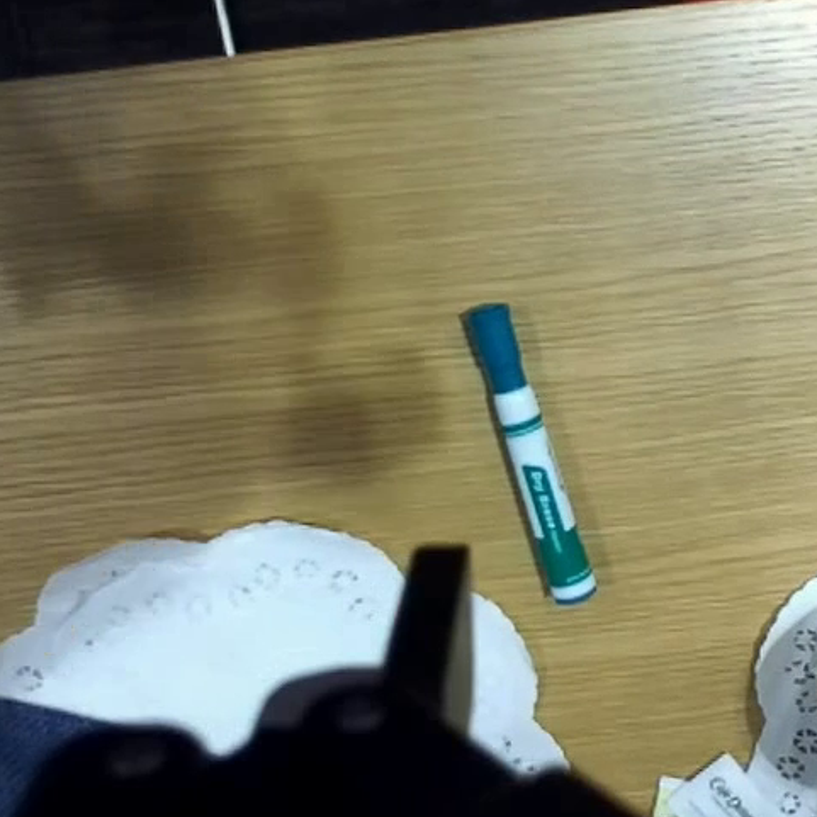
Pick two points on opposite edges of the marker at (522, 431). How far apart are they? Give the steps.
True size ≈ 13.3 cm
Endpoints: (482, 305), (576, 601)
Size in the image = √((576 - 482)² + (601 - 305)²) = 311 px
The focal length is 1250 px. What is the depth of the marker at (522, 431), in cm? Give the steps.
Depth = focal length × true size / size in the image = 1250 × 13.3 / 311 = 53.5 cm
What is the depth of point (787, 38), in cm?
49.0
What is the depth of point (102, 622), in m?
0.533
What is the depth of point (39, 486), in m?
0.520
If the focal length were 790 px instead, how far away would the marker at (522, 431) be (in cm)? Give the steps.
Depth = focal length × true size / size in the image = 790 × 13.3 / 311 = 33.8 cm
